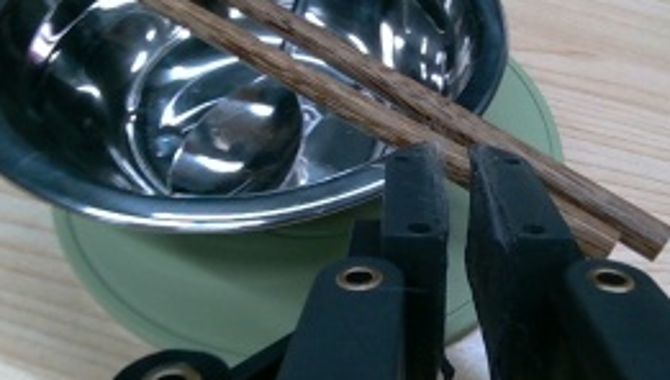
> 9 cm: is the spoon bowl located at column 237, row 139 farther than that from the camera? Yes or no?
Yes.
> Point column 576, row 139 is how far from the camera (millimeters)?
It's about 186 mm away.
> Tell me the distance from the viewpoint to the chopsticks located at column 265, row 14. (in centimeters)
Approximately 14.4 cm.
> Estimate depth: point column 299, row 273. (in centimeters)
15.5 cm from the camera.
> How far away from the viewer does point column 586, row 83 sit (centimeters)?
Roughly 20.3 cm.
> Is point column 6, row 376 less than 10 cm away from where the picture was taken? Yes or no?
No.
